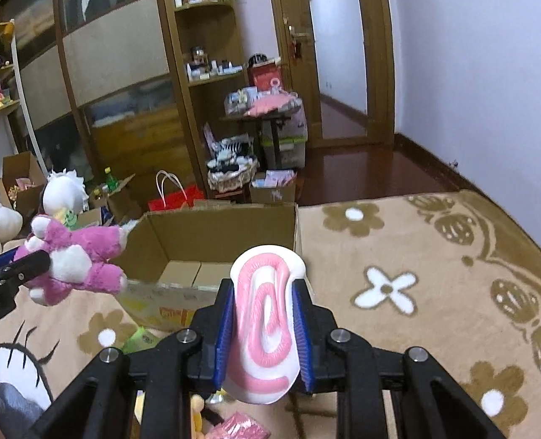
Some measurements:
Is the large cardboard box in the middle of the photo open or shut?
Open
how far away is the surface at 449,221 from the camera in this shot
418 millimeters
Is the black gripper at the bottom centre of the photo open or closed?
Closed
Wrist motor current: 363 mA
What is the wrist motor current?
363 mA
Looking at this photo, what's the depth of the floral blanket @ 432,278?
319 millimeters
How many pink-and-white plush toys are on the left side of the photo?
One
